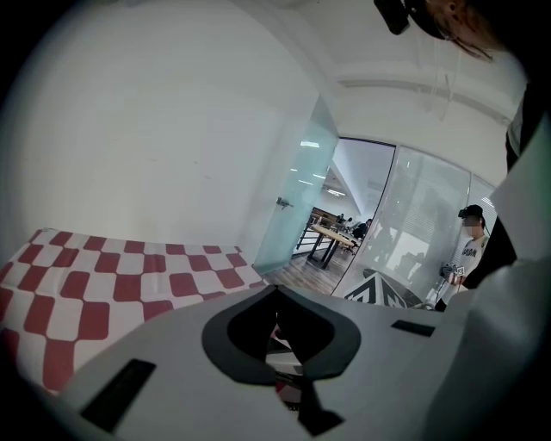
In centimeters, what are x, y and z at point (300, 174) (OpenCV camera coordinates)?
(30.3, -56.2, 147.3)

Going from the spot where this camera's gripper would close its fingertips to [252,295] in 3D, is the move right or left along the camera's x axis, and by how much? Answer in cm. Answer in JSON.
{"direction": "left", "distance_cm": 2.4}

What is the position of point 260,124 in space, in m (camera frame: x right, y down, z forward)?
(-0.125, -0.821, 0.943)

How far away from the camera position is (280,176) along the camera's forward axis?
1.333 meters

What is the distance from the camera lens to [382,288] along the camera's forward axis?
107 millimetres

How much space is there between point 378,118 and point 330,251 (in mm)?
2741

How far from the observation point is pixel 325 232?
265.7 cm

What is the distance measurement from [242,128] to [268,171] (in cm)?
46.0

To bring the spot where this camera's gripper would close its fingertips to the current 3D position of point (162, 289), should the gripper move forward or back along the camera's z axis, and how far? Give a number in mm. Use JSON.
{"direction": "forward", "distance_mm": 119}

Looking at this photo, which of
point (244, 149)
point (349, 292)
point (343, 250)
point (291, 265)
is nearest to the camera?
point (349, 292)

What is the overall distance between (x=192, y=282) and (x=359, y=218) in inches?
137.05

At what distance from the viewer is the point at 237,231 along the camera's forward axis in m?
1.263

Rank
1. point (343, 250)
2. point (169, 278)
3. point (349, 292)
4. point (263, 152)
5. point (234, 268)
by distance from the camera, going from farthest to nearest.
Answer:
point (343, 250), point (263, 152), point (234, 268), point (169, 278), point (349, 292)

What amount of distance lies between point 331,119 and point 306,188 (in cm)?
104.4

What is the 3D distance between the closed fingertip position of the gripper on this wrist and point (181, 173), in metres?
0.970

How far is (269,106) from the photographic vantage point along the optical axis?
2.976 ft

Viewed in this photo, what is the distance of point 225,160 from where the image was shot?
90.7cm

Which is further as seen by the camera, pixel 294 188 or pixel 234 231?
pixel 294 188

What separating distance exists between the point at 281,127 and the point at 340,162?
1.983m

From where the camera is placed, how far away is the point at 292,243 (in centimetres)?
201.0

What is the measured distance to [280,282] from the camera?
1.706 m

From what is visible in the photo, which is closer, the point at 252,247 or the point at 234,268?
the point at 234,268

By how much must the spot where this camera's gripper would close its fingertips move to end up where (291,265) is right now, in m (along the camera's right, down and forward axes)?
(0.288, 0.752, 2.196)

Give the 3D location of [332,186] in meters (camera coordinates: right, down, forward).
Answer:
(1.563, -0.965, 3.312)

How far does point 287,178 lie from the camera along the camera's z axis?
1352 mm

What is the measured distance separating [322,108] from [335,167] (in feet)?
5.028

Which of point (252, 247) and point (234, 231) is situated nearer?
point (234, 231)
